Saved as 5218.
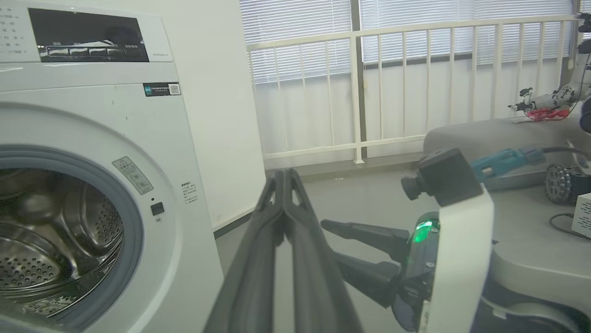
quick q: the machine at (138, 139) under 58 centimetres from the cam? yes
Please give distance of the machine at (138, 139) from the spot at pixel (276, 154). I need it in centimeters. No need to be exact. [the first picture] 161
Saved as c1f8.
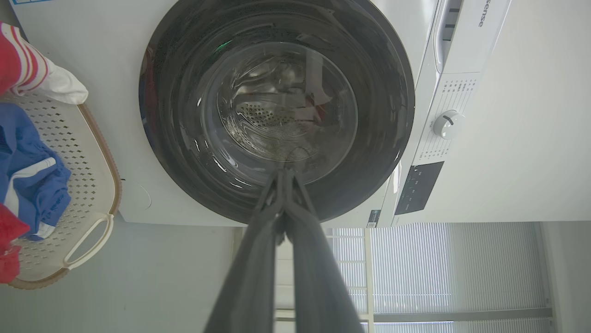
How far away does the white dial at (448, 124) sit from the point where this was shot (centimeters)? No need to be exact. 45
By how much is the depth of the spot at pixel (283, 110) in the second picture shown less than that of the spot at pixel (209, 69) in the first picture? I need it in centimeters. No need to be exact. 62
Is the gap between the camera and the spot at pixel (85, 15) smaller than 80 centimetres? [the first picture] yes
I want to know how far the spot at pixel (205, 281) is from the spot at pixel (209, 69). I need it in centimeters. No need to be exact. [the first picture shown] 94
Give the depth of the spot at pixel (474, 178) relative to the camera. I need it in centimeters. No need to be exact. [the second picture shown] 56
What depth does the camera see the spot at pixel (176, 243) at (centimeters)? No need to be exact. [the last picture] 97
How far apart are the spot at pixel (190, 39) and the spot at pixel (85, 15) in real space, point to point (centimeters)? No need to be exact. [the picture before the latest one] 73
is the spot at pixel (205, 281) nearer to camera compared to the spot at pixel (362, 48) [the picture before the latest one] yes
